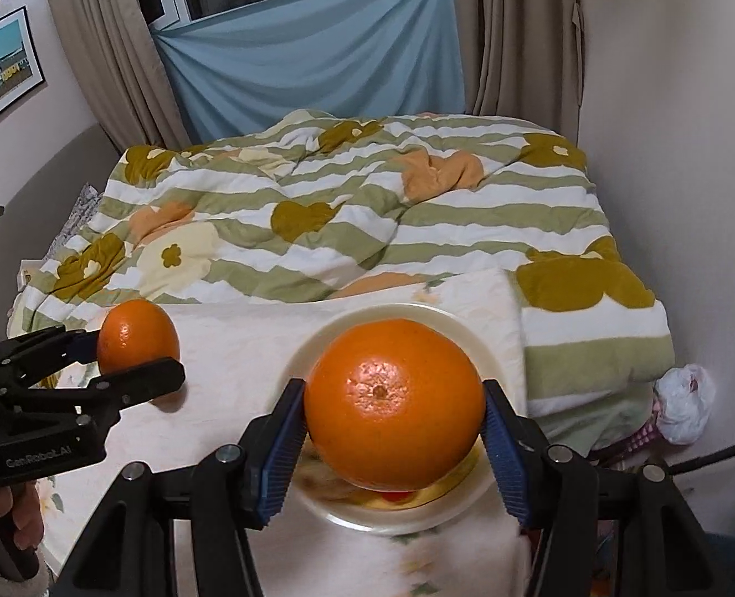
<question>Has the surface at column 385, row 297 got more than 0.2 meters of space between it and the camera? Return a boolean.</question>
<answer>True</answer>
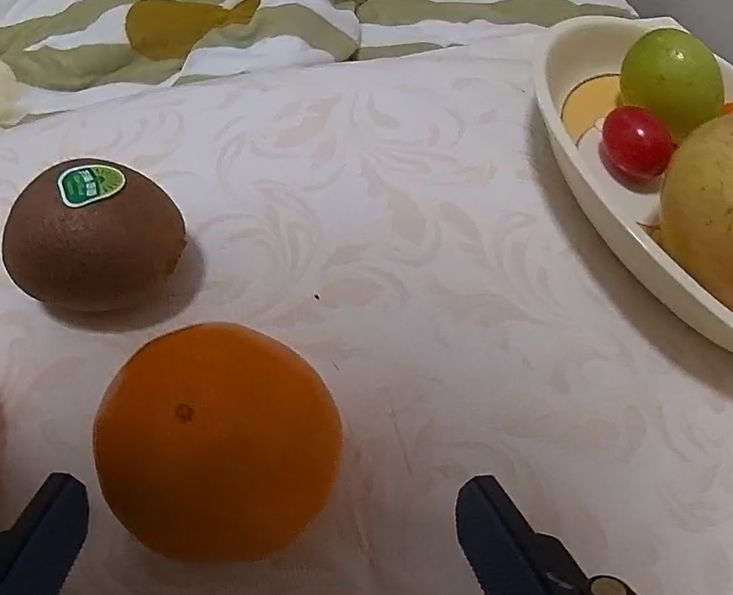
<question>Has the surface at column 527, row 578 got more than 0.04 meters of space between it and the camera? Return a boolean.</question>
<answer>True</answer>
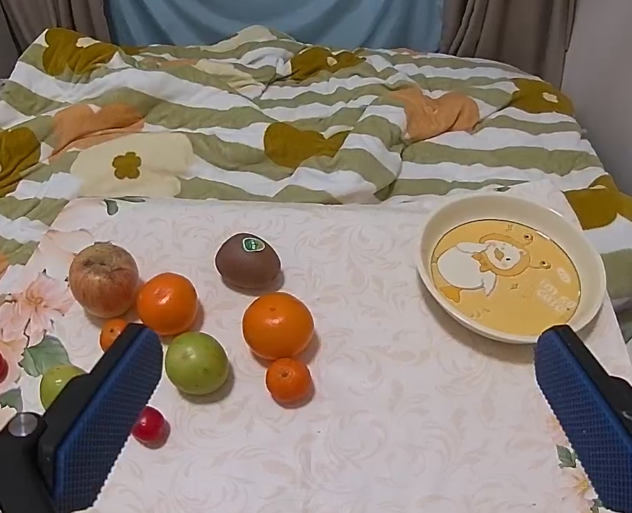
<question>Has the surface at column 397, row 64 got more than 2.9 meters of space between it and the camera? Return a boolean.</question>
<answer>False</answer>
